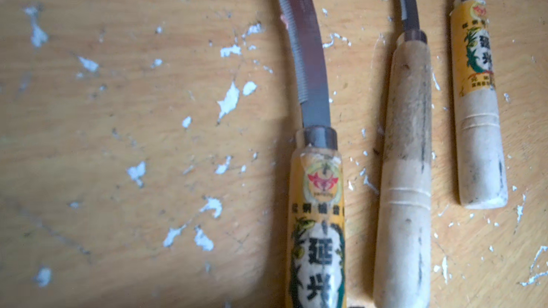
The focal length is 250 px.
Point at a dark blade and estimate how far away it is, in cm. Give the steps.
Location: (313, 105)
Edge pixels: (291, 47), (321, 40)
Size in the image = √((321 − 291)² + (47 − 40)²) = 31 px
Physical size ≈ 1.2 cm
Depth = focal length × physical size ÷ size in the image = 250 × 1.2 ÷ 31 = 9.7 cm
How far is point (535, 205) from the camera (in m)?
0.207
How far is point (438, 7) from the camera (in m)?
0.172
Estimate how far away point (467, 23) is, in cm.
16.2
